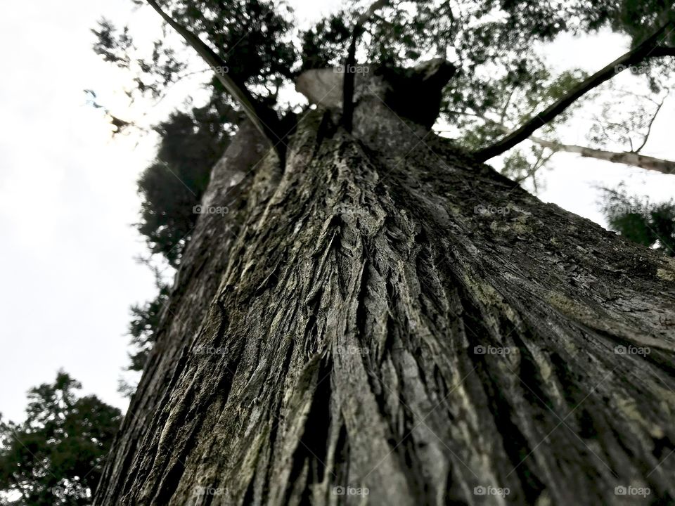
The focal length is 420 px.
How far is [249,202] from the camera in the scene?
4.16 metres

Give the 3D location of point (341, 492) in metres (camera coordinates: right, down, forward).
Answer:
(0.01, 0.59, 1.02)

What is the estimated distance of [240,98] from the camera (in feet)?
12.1

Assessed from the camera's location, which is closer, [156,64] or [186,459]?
[186,459]

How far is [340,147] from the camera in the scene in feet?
11.6

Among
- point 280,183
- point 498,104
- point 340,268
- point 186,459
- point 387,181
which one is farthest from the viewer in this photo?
point 498,104

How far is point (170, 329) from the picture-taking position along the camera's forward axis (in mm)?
3949

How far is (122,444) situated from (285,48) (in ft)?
15.0

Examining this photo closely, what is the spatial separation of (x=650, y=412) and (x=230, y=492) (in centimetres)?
124

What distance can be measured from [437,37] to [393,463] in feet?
17.4

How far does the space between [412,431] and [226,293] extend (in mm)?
1629

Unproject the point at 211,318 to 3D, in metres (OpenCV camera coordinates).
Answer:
(-0.69, 0.36, 2.29)

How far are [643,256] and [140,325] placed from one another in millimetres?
7168

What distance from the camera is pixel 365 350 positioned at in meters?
1.46

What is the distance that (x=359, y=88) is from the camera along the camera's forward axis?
5156 millimetres

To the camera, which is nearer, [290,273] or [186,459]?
[186,459]

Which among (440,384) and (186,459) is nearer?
(440,384)

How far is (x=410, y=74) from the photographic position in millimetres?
5086

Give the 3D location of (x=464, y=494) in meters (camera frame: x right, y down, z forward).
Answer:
(0.29, 0.56, 0.96)

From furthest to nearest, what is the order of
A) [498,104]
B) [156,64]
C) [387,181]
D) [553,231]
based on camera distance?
[498,104], [156,64], [387,181], [553,231]

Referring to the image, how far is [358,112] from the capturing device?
480 centimetres

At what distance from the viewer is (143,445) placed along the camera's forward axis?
2002 millimetres

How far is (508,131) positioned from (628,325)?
7.85 metres
